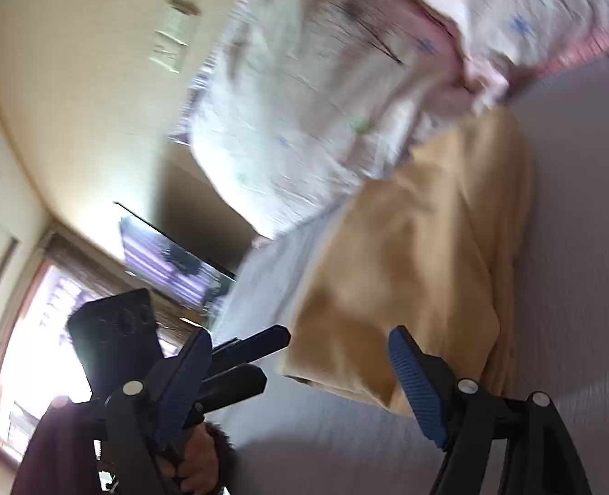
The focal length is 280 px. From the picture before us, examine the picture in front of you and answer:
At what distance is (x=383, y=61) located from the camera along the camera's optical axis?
26.9 centimetres

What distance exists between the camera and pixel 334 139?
356 mm

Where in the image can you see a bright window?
(31, 348)

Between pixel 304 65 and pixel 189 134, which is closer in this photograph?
pixel 304 65

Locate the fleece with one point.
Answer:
(415, 281)

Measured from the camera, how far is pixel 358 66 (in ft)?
0.924

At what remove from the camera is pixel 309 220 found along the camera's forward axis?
503 mm

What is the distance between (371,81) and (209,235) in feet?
3.133

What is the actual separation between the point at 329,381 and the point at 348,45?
347 millimetres

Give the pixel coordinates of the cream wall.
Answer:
(73, 98)

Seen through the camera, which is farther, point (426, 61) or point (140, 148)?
point (140, 148)

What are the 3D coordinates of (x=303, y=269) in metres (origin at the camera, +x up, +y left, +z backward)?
(-0.033, 0.001, -0.412)

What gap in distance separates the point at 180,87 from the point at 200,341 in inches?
26.29

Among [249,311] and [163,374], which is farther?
[249,311]

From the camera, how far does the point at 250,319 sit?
1.563 feet

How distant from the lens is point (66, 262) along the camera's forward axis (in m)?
2.653

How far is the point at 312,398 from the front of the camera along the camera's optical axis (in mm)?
235

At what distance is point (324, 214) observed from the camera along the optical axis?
1.527 feet

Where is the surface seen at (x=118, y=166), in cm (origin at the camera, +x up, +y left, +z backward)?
(33.5, 74.2, -91.1)

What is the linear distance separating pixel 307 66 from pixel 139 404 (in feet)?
1.197
